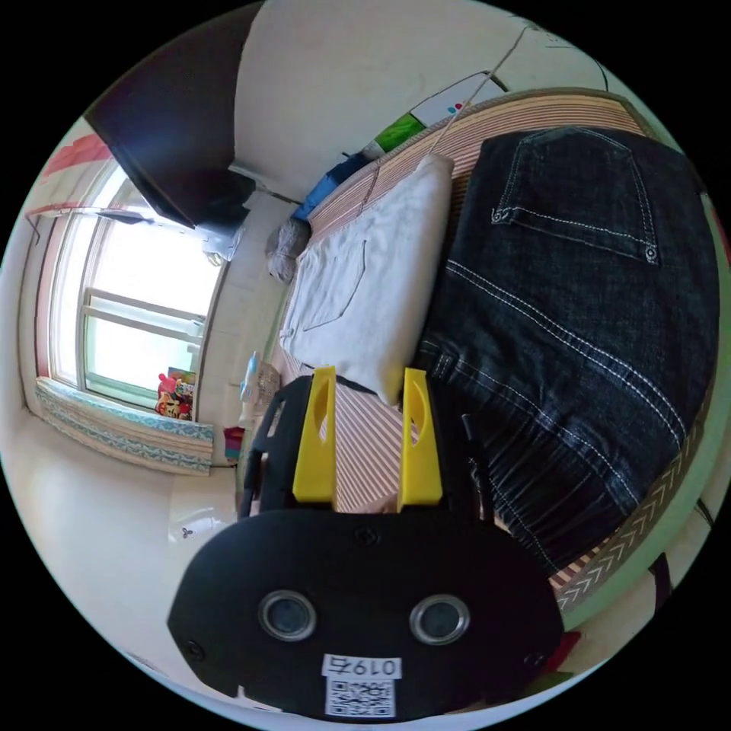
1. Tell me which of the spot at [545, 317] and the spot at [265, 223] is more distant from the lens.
the spot at [265, 223]
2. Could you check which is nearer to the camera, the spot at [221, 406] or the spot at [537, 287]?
the spot at [537, 287]
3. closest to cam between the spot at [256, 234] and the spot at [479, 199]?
the spot at [479, 199]
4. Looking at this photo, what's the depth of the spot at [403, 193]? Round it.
approx. 31 centimetres
